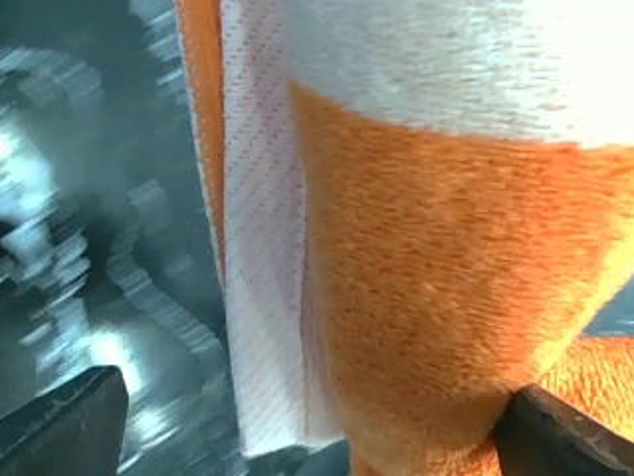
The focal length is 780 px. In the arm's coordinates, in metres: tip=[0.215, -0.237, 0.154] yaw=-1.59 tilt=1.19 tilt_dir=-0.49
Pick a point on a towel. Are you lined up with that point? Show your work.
Towel: pixel (531, 22)
Going straight down, the gripper lands at: (306, 393)
Gap right in the image ≈ -0.030 m (measured in the arm's xy plane; from this camera angle, the point appears right of the landing spot)
Gap up in the image ≈ 0.045 m
Image right, in the arm's axes = (cos(yaw), sin(yaw)) = (cos(-1.59), sin(-1.59)) = (-0.019, -1.000)
Image up, in the arm's axes = (-sin(yaw), cos(yaw)) = (1.000, -0.019)
Move = gap right × image right + gap up × image up = -0.030 × (-0.019, -1.000) + 0.045 × (1.000, -0.019) = (0.046, 0.029) m
Target = tip + move = (0.215, -0.237) + (0.046, 0.029) = (0.261, -0.208) m
Length of the move = √(0.046² + 0.029²) = 0.054 m
Lined up (within 0.02 m)? 0.054 ≥ 0.02, so no
